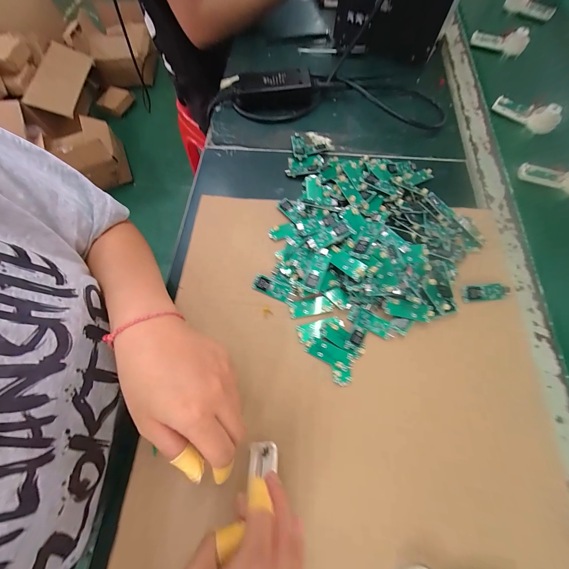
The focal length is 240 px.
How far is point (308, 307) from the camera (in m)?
0.278
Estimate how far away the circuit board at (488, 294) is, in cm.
28.0
